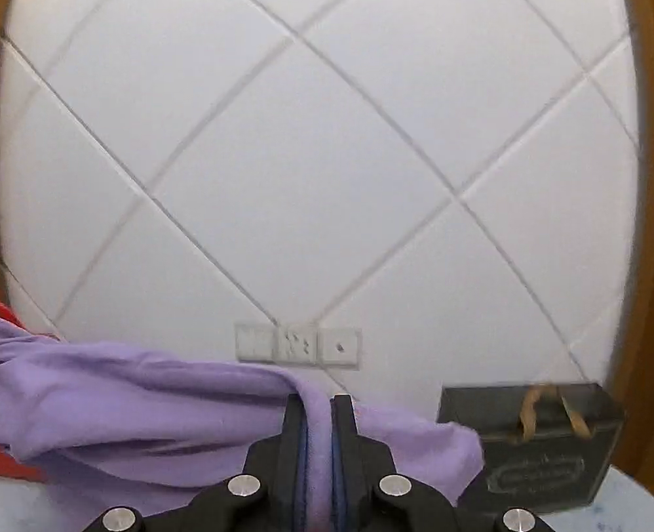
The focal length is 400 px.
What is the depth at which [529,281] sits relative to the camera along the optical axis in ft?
2.532

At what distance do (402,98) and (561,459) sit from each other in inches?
26.59

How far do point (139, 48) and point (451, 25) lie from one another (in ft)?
2.079

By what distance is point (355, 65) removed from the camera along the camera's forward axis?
697 millimetres

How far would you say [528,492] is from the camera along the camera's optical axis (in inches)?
19.15

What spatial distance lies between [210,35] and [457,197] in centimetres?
58.6

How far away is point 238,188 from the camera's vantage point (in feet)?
2.470

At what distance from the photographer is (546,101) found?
27.26 inches

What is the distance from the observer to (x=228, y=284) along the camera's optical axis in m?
0.793

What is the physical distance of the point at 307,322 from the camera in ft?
2.639

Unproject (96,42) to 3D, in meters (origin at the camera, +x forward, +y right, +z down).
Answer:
(0.684, -0.502, -0.509)

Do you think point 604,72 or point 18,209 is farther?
point 18,209

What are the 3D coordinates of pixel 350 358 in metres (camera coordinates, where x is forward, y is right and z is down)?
(0.811, 0.050, 0.190)

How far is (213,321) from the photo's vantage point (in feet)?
2.660

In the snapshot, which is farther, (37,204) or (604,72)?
(37,204)

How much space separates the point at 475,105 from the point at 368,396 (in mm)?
643

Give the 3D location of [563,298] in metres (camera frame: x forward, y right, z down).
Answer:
(0.777, 0.524, 0.061)

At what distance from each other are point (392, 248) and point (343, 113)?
275 mm

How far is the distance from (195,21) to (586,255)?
959 mm

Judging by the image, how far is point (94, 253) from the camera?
78.8cm
